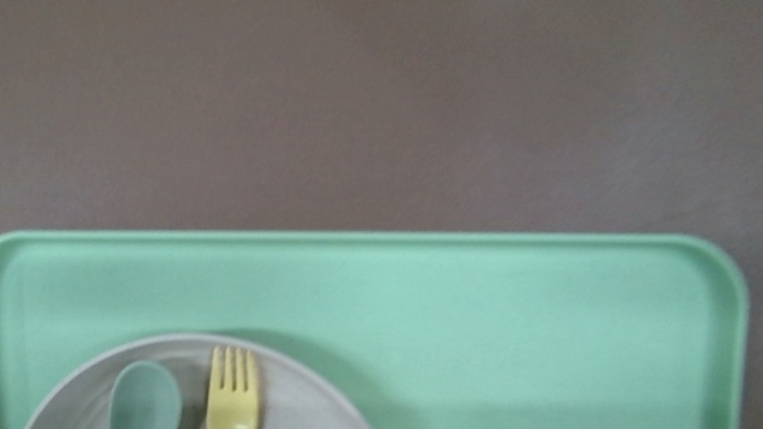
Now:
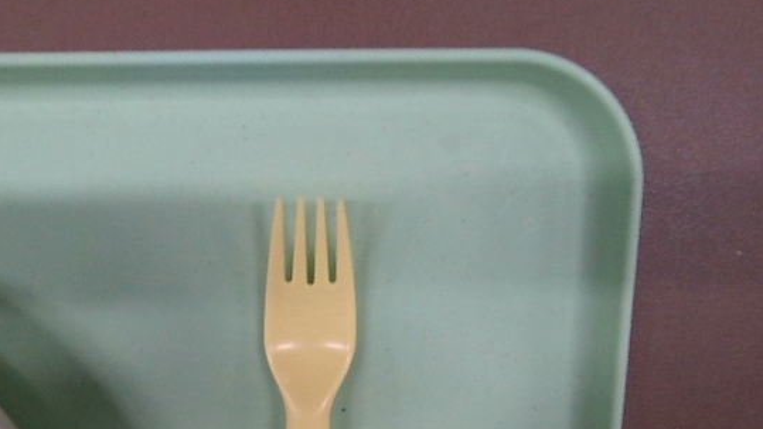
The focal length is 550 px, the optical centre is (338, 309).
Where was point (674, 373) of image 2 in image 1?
[758, 413]
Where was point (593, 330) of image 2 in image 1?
[707, 386]
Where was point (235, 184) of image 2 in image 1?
[500, 298]
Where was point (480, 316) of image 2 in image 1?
[638, 375]
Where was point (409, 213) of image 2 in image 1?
[599, 316]
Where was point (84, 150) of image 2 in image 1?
[416, 277]
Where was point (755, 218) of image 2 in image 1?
out of view
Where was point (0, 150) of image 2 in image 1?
[369, 276]
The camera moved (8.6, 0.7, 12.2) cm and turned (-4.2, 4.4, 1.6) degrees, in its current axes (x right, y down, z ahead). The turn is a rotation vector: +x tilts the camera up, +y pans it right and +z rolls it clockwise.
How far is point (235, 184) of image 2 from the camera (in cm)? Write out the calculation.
Same point in image 1: (500, 298)
Lens distortion: small
With the camera's turn undone = (500, 298) rotated by (4.2, -4.4, -1.6) degrees = (455, 254)
Parallax in x = 455 - 235 = 220 px
Pixels from centre = 455 - 338 = 117 px
Depth = (focal length * move right - pixels from centre * move ahead) / parallax = (550 * 8.6 - 117 * 12.2) / 220 = (4730 - 1427.4) / 220 = 3302.6 / 220 = 15.0 cm
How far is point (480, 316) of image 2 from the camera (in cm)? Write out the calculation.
Same point in image 1: (638, 375)
Lens distortion: small
With the camera's turn undone = (638, 375) rotated by (4.2, -4.4, -1.6) degrees = (585, 325)
Parallax in x = 585 - 480 = 105 px
Pixels from centre = 585 - 338 = 247 px
Depth = (focal length * move right - pixels from centre * move ahead) / parallax = (550 * 8.6 - 247 * 12.2) / 105 = (4730 - 3013.4) / 105 = 1716.6 / 105 = 16.3 cm
